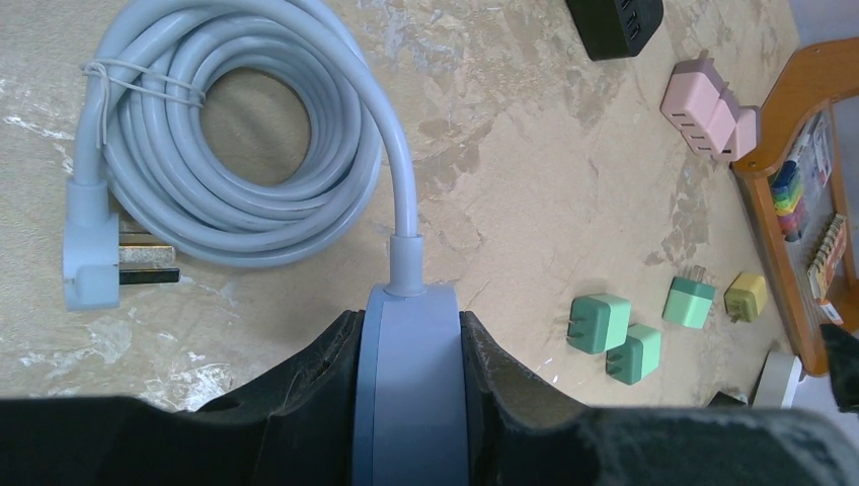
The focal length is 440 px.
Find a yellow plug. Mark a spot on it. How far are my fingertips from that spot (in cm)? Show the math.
Where the fingertips would meet: pixel (413, 321), depth ≈ 14.8 cm
Yellow plug: pixel (747, 296), depth ≈ 49.4 cm
Ahead = object depth − fingertip depth = 49.4 − 14.8 = 34.6 cm
Right of the fingertips ≈ 36.5 cm
Down from the fingertips ≈ 3.1 cm
Straight-line distance = √(ahead² + right² + down²) = √(34.6² + 36.5² + 3.1²) = 50.4 cm
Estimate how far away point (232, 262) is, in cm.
18.1
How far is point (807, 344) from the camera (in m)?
0.66
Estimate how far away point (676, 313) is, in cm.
43.3
